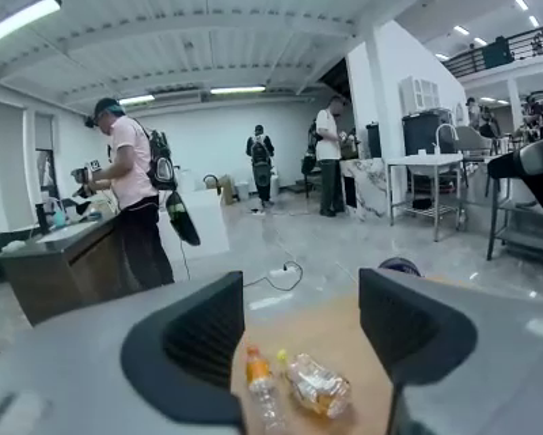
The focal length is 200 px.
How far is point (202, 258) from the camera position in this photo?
2.28m

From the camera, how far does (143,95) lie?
3.52 m

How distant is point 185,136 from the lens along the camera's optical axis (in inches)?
186.14

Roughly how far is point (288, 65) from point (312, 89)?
1.50m

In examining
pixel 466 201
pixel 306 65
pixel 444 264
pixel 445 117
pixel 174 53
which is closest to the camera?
pixel 444 264

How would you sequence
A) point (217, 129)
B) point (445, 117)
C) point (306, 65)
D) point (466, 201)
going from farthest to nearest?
point (217, 129) → point (306, 65) → point (445, 117) → point (466, 201)

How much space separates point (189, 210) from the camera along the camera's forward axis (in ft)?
7.22

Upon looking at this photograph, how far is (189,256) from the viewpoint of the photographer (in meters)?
2.32

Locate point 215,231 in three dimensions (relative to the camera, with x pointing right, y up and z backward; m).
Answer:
(-0.625, -0.167, -2.314)

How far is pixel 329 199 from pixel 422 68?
3506mm

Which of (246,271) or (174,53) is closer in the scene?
(246,271)

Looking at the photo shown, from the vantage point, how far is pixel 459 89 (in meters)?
3.28

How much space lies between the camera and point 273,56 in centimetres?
309.5

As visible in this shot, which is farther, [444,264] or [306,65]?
[306,65]

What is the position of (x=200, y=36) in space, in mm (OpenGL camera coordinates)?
(-1141, 2544, -2218)

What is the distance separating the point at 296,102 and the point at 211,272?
486.5 cm

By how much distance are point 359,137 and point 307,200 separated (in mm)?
1652

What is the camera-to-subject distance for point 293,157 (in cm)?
539.5

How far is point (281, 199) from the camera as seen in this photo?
473.1 centimetres

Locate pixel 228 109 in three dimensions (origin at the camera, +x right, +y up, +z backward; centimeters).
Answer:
(-115.8, 269.8, -474.8)

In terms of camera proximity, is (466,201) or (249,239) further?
(249,239)

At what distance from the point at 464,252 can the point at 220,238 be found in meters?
2.42

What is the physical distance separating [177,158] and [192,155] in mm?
383
